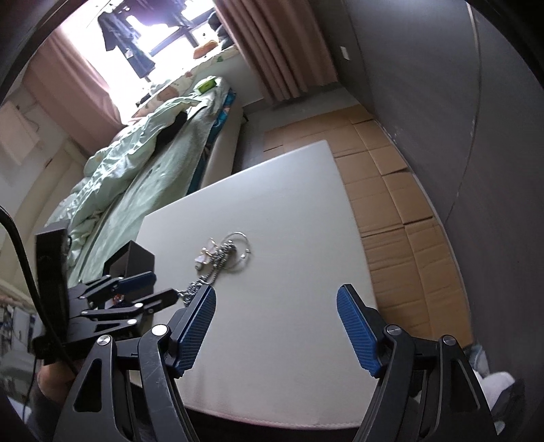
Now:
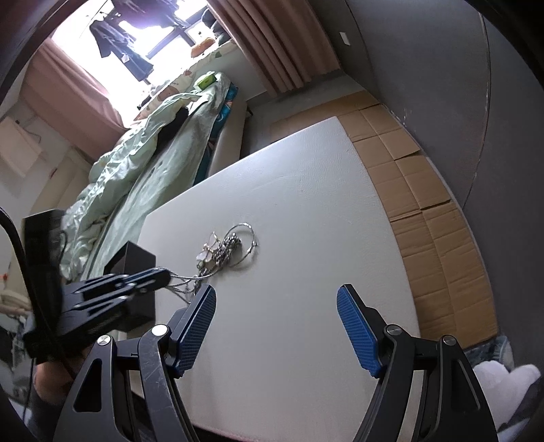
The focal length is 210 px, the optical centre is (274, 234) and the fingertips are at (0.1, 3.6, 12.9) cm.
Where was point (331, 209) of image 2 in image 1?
[316, 226]
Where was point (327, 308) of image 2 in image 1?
[317, 310]
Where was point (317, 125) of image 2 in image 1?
[308, 148]
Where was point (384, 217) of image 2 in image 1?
[357, 234]
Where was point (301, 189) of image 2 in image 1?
[292, 205]
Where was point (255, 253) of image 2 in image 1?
[249, 259]
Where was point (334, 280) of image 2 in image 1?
[322, 286]
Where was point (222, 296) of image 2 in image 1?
[220, 297]
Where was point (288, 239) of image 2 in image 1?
[278, 249]
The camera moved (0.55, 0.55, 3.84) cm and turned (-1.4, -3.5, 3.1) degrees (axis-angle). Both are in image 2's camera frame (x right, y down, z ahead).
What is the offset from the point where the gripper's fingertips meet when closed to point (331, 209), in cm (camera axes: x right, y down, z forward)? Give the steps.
Same point in image 1: (316, 226)
Lens distortion: small
With the camera's turn undone = (316, 226) rotated by (1.4, 3.5, -3.1) degrees = (329, 218)
Parallax in y = 218 - 209 = 9 px, too small to triangulate
Depth by eye ~ 18.7 cm
Right of the camera = (x - centre x) * depth / focal length = (331 - 274) * 18.7 / 210 = 5.1 cm
Down from the camera = (y - centre y) * depth / focal length = (209 - 234) * 18.7 / 210 = -2.2 cm
Offset = (right, down, depth) - fingertips = (5.1, -2.2, 18.7) - (0.1, 3.6, 12.9) = (5.0, -5.8, 5.8) cm
Between the fingers? no
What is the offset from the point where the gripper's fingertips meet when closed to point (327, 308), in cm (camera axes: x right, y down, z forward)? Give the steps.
Same point in image 1: (317, 310)
Lens distortion: small
With the camera's turn undone = (317, 310) rotated by (1.4, 3.5, -3.1) degrees = (334, 303)
Parallax in x = 334 - 327 = 7 px, too small to triangulate
Depth by eye ~ 14.7 cm
Right of the camera ~ 4.0 cm
Down from the camera ~ 5.6 cm
Offset = (right, down, depth) - fingertips = (4.0, 5.6, 14.7) - (0.1, 3.6, 12.9) = (3.9, 2.0, 1.8) cm
Between the fingers? no
